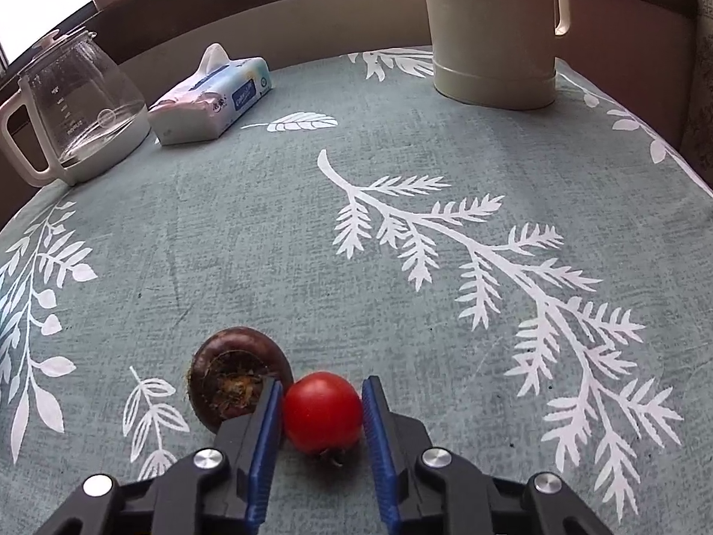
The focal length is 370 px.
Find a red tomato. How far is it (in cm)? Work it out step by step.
Position in the image: (323, 411)
Opposite edges: (315, 371), (328, 452)
Size in the image = √((328 - 315)² + (452 - 371)²) = 82 px
Physical size ≈ 2.8 cm
Depth = focal length × physical size / size in the image = 370 × 2.8 / 82 = 12.6 cm
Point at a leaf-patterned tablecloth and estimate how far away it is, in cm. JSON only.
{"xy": [386, 186], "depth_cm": 21.5}
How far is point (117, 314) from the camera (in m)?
0.206
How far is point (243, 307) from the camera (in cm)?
18.3
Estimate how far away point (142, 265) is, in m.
0.230
